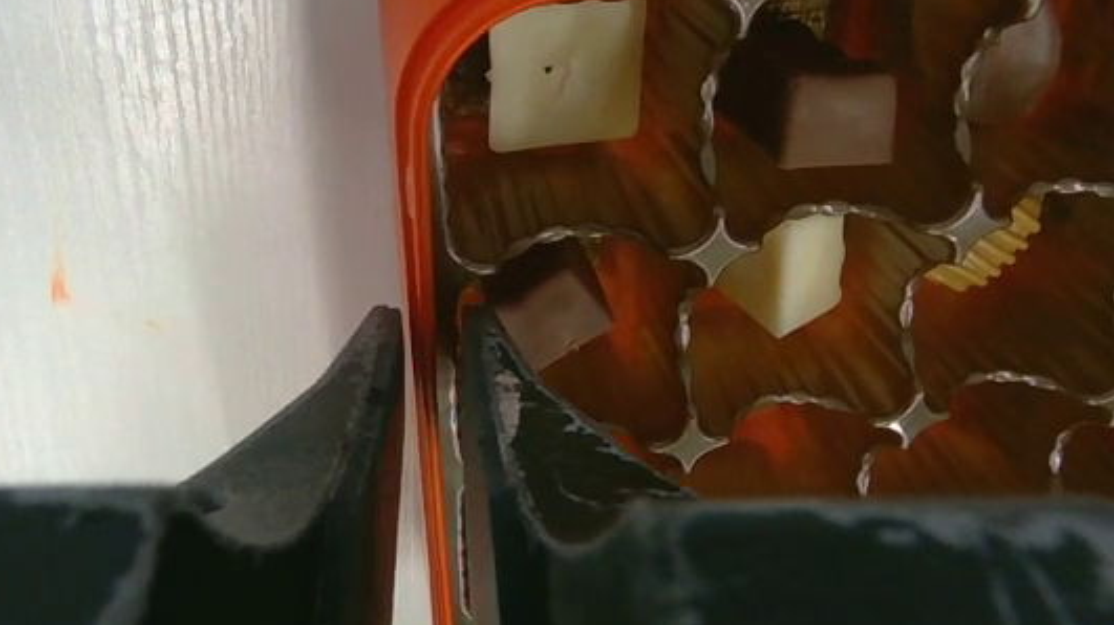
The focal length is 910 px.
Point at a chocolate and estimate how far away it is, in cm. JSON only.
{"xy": [808, 97], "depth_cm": 14.7}
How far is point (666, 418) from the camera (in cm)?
17.4
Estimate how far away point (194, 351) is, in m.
0.201
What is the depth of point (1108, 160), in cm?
16.4
